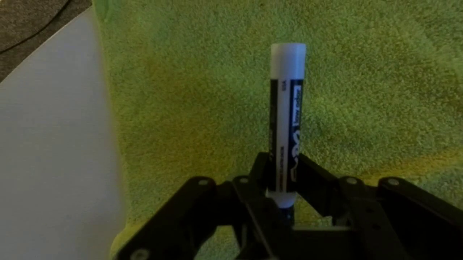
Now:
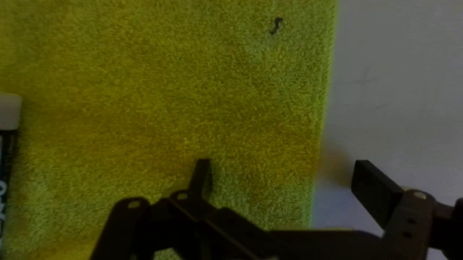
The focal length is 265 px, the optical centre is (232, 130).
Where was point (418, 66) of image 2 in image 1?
out of view
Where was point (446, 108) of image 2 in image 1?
out of view
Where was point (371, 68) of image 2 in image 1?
out of view
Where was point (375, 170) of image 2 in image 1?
on the gripper
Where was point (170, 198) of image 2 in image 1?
on the gripper
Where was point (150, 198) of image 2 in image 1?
on the gripper
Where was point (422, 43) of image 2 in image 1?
out of view
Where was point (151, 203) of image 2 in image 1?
on the gripper
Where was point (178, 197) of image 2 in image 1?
on the gripper
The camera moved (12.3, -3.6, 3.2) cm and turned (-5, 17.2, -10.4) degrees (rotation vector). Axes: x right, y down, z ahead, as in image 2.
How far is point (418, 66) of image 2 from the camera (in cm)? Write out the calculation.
Match in image 1: out of view, so can't triangulate
Estimated depth ~ 15.9 cm
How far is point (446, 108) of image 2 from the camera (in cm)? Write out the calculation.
Match in image 1: out of view, so can't triangulate
Estimated depth ~ 16.3 cm
